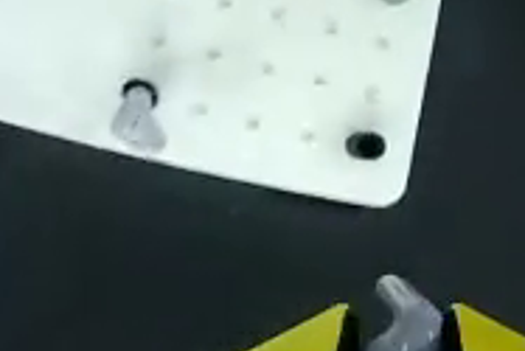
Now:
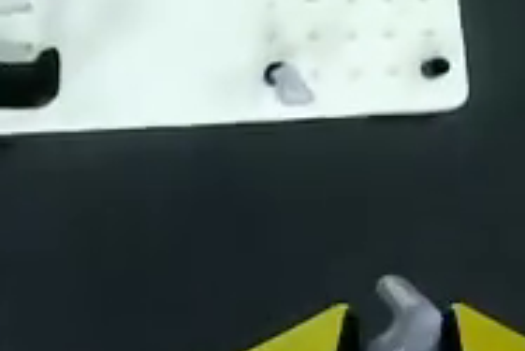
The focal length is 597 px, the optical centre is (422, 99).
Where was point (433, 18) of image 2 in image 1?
[386, 75]
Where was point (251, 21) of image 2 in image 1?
[136, 12]
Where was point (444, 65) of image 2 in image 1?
[379, 147]
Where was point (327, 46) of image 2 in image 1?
[226, 74]
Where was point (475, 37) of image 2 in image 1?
[435, 117]
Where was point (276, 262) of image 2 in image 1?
[89, 334]
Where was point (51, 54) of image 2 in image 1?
out of view
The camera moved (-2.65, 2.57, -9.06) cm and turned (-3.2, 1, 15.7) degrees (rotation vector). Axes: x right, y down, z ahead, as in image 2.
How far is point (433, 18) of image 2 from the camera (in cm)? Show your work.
Match in image 1: (386, 75)
Lens distortion: small
With the camera's turn undone = (386, 75) rotated by (3.2, -1, -15.7) degrees = (366, 54)
Shift in x = 366 - 433 = -67 px
Pixels from centre = 366 - 422 = -56 px
Depth = (focal length · move right - pixels from centre · move ahead) / shift = (597 · (-2.65) - (-56) · (-9.06)) / (-67) = (-1582.05 - 507.36) / (-67) = -2089.41 / (-67) = 31.2 cm
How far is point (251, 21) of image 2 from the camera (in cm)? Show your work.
Match in image 1: (136, 12)
Lens distortion: too large to triangulate
Depth ≈ 27.6 cm
